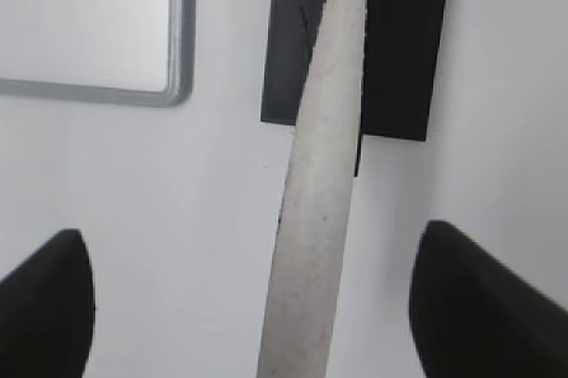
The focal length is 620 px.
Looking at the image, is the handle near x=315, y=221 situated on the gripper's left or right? right
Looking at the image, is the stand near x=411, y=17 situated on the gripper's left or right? right
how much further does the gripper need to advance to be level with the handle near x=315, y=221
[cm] 4.2
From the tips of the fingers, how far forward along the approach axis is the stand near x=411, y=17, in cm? 17.9
